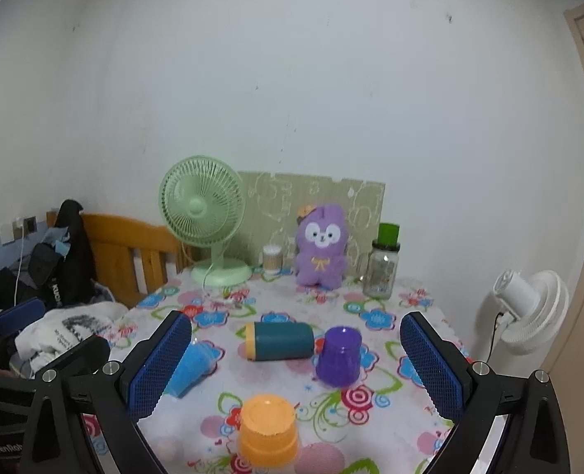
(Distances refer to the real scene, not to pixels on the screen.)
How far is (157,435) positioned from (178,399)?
70mm

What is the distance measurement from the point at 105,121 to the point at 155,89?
280mm

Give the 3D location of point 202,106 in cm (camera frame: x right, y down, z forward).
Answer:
(-28.2, -40.8, 68.5)

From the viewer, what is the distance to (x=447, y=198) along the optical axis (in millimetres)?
650

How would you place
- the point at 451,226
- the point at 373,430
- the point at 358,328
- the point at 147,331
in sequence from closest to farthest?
the point at 373,430 → the point at 147,331 → the point at 358,328 → the point at 451,226

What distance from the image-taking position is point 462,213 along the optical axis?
0.65m

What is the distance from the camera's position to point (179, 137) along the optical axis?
28.26 inches

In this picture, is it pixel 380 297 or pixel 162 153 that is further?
pixel 162 153

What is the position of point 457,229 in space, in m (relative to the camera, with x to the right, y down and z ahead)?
(0.512, -0.024, 0.665)

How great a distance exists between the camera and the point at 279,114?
2.185 feet

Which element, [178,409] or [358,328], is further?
[358,328]

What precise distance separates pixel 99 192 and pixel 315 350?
1.00 meters

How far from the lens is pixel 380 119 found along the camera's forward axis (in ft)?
2.06

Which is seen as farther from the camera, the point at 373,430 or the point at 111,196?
the point at 111,196

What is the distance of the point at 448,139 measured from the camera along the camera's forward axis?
60.8 centimetres

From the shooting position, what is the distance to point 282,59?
0.62 m

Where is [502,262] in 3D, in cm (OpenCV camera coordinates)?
(73.1, 8.5, 65.8)

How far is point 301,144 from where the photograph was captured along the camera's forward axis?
68.0 centimetres

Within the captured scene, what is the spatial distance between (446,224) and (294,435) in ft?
2.31

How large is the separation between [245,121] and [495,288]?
0.92 m

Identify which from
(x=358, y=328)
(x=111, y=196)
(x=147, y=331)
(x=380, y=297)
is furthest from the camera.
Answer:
(x=111, y=196)

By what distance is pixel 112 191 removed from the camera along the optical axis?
0.80 m

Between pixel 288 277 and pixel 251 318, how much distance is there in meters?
0.23
